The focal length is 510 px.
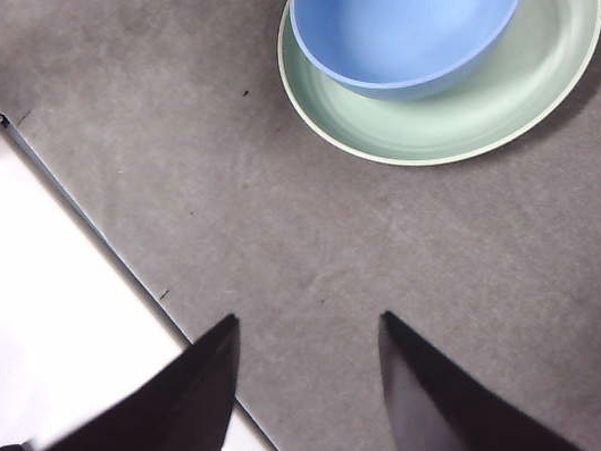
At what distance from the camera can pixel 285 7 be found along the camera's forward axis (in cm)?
36.1

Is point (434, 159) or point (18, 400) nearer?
point (434, 159)

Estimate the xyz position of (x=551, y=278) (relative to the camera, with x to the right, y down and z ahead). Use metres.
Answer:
(0.138, 0.029, 0.282)

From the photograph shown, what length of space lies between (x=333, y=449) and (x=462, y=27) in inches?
10.69

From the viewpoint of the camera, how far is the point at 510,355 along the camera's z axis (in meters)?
0.280

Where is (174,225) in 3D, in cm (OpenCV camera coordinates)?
(-9.1, 0.0, 36.9)

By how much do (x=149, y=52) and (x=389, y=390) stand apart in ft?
1.257

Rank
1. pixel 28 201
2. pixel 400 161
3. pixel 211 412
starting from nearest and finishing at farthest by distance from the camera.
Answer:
pixel 211 412 < pixel 400 161 < pixel 28 201

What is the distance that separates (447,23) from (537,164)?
11.2 cm

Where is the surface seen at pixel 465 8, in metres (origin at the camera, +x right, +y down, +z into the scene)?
(0.107, -0.142, 0.329)

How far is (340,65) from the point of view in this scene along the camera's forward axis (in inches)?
13.03

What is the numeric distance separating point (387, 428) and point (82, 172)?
29.6cm

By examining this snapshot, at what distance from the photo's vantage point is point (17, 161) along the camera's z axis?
432mm

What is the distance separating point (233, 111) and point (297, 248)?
119 mm

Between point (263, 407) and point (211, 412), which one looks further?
point (263, 407)

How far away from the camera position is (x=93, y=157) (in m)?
0.409

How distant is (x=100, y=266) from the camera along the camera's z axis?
0.379 m

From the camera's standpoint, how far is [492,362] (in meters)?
0.282

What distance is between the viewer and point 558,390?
0.269m

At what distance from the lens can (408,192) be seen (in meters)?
0.321

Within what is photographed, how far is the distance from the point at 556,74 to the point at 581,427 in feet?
0.639

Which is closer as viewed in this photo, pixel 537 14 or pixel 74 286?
pixel 537 14

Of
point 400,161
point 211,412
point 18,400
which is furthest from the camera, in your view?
point 18,400
